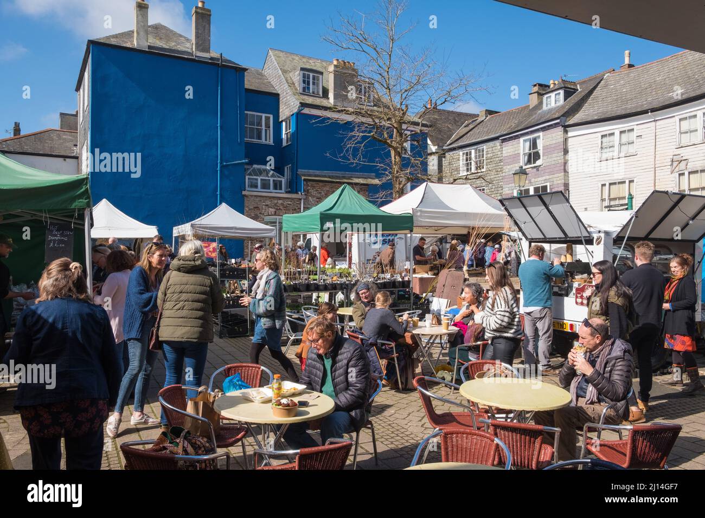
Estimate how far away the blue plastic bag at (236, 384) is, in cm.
424.6
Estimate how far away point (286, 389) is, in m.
3.98
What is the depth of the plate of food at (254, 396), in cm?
388.9
